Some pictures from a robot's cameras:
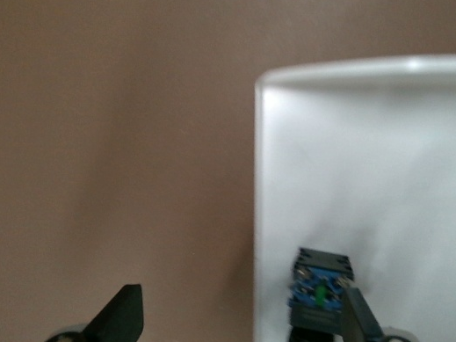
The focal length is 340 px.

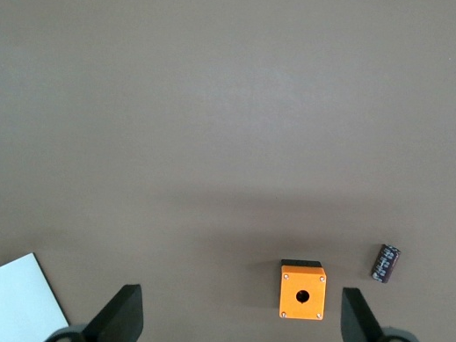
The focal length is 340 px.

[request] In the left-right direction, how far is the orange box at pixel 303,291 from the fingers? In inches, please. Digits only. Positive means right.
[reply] 2.9
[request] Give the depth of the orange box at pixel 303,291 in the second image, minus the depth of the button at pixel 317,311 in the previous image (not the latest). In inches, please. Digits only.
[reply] 14.5
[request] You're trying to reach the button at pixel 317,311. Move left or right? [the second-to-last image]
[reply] right
